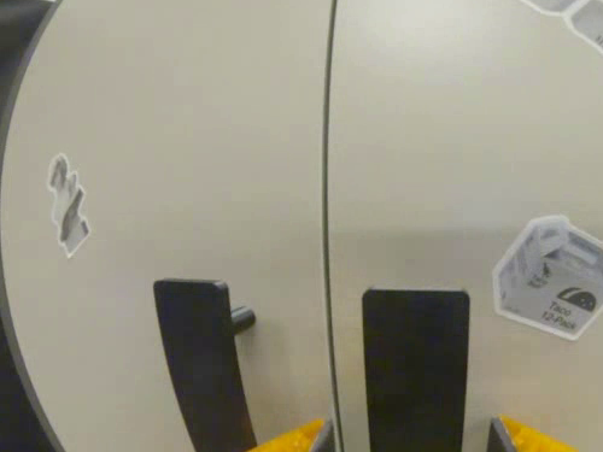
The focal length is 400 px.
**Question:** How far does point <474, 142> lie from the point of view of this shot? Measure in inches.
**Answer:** 4.9 in

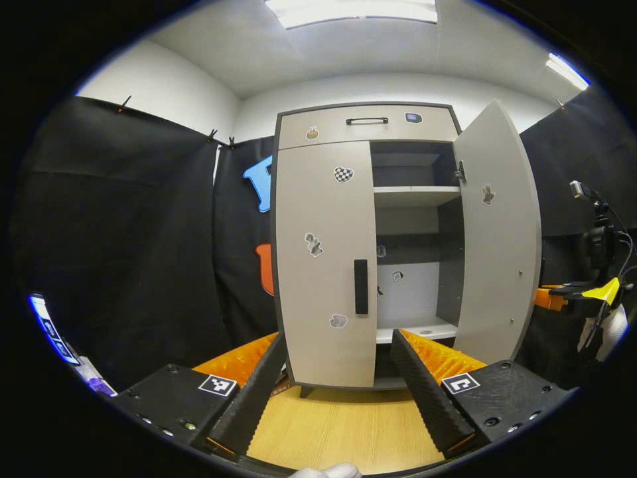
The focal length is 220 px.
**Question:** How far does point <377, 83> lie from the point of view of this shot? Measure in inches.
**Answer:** 49.1 in

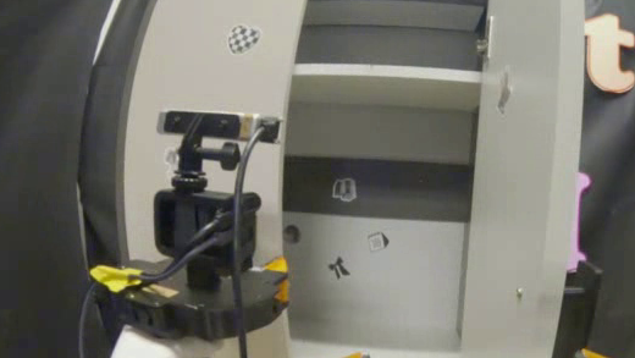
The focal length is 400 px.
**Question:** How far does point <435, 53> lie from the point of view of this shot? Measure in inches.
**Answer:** 28.3 in

